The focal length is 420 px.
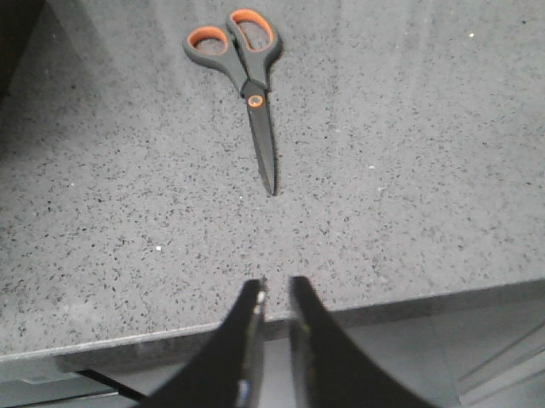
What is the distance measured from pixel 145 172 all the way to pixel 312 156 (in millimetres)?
116

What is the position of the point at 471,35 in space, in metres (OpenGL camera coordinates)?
(0.160, 0.131, -0.344)

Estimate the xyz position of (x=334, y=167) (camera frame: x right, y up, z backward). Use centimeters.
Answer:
(3.9, 1.8, -27.8)

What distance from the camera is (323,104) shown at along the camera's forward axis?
312 mm

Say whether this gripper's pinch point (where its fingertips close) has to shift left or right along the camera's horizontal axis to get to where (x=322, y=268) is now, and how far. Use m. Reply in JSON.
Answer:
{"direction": "right", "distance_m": 0.026}

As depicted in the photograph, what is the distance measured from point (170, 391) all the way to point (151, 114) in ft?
0.924

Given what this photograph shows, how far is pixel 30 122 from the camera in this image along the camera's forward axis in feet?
1.064

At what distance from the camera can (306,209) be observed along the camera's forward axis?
10.30 inches

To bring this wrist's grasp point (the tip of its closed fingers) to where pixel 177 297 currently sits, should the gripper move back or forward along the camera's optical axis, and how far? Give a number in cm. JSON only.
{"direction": "forward", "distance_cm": 11.8}

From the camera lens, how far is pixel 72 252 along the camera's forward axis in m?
0.258

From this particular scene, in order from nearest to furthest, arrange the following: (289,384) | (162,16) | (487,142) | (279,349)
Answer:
(289,384)
(279,349)
(487,142)
(162,16)

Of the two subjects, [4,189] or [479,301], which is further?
[4,189]

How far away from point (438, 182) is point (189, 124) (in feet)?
0.589

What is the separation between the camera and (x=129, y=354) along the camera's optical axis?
236mm

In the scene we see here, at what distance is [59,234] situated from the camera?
0.266 m

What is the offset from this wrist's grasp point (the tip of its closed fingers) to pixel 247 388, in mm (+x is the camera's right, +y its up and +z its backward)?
(-5, 0, 48)

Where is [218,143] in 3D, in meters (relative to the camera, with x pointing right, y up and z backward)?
(-0.041, 0.037, -0.299)

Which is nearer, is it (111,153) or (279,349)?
(279,349)

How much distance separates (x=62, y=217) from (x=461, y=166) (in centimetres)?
26.0

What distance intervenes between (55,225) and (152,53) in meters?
0.174

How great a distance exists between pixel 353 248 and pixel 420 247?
38 mm

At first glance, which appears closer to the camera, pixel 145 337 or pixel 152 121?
pixel 145 337

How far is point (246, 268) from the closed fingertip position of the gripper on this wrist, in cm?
12.7

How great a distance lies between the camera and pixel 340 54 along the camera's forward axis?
1.126 feet

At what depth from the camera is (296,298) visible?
99 millimetres

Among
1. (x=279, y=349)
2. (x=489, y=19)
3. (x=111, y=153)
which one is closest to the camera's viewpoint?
(x=279, y=349)

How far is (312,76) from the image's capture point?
33.1 centimetres
